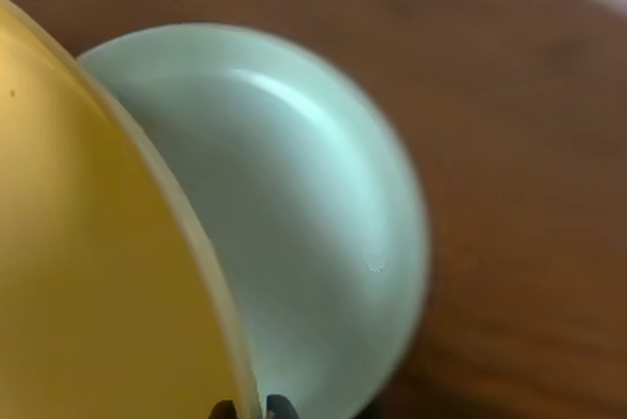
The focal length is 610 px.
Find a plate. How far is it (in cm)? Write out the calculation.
Pixel: (276, 143)
Edge pixels: (198, 25), (389, 375)
Size in the image = √((389 - 198)² + (375 - 25)²) = 399 px
Real size ≈ 18.2 cm
Depth = focal length · real size / size in the image = 610 · 18.2 / 399 = 27.8 cm
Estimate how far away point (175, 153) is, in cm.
28.0
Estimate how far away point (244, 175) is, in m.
0.289
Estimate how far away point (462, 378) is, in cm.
32.5
